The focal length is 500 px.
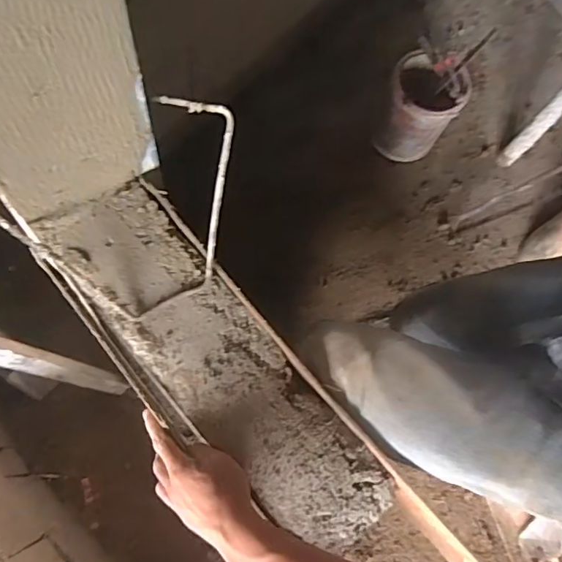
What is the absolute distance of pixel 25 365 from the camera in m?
0.86

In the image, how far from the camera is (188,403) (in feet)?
1.73

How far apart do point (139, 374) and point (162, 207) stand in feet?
0.66

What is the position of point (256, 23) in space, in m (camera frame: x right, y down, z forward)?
(-0.070, -0.590, 1.292)

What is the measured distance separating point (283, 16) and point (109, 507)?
4.179 feet

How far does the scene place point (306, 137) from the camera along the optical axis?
1.48 m

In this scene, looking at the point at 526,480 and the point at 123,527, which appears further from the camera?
the point at 123,527

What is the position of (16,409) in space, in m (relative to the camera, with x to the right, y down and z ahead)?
(-0.623, 0.302, 1.084)

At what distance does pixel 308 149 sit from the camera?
1.47 metres

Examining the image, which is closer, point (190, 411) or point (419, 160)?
point (190, 411)

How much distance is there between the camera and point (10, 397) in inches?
42.70

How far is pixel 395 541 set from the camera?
1134 mm

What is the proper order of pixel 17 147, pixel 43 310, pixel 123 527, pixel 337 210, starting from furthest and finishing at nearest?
pixel 337 210 → pixel 43 310 → pixel 123 527 → pixel 17 147

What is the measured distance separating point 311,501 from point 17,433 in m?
0.87

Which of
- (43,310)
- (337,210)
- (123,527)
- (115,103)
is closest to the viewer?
(115,103)

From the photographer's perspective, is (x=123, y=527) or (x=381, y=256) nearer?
(x=123, y=527)

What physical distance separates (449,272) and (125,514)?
101.6cm

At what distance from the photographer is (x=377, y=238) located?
1.41m

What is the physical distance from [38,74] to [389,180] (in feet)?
3.88

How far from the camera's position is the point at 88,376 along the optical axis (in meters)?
1.00

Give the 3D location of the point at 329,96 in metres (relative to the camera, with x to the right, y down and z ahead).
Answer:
(0.122, -0.495, 1.533)

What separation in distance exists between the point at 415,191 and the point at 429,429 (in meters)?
1.07

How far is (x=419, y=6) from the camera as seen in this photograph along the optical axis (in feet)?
5.60
